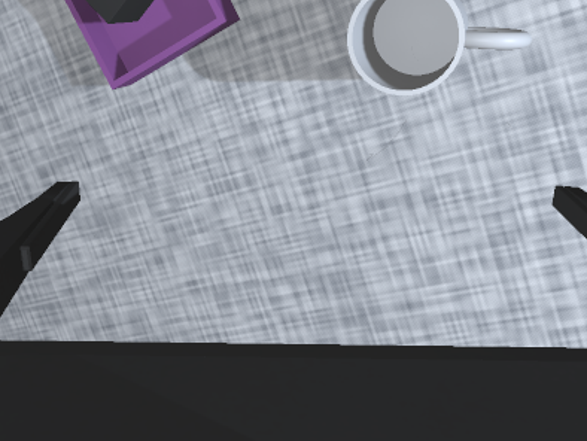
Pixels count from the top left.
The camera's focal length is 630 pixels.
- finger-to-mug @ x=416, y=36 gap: 0.33 meters
